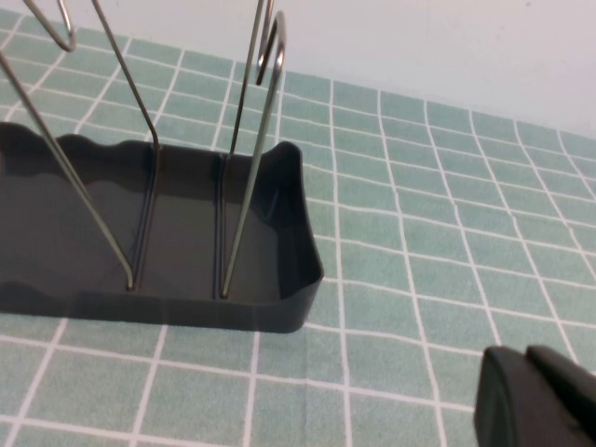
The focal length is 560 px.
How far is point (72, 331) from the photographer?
279 mm

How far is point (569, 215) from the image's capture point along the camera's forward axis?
477 millimetres

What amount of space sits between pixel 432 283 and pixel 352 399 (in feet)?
0.374

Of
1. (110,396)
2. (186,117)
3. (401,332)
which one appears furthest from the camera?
(186,117)

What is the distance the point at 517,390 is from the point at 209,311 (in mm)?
210

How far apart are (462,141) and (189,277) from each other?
0.317 m

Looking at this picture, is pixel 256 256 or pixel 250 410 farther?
pixel 256 256

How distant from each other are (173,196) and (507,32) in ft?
1.161

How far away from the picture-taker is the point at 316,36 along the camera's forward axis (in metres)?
0.529

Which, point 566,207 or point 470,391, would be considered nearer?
point 470,391

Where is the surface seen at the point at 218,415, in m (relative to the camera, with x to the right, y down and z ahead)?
(-0.036, 0.084, 0.265)

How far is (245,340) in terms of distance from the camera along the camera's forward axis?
0.301 meters

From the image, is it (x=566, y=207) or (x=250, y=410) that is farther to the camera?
(x=566, y=207)

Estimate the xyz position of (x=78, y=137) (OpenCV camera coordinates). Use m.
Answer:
(-0.139, -0.063, 0.363)

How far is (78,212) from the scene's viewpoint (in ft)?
1.126

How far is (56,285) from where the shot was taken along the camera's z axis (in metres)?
0.300

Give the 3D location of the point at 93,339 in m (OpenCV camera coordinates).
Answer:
(-0.099, 0.051, 0.278)

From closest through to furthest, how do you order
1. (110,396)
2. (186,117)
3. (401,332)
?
(110,396), (401,332), (186,117)

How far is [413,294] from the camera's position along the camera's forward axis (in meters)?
0.360

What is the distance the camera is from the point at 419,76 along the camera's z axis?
55.6cm

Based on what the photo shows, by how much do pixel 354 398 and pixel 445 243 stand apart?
6.31 inches

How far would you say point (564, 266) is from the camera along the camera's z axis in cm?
42.2

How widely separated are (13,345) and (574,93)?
0.543m
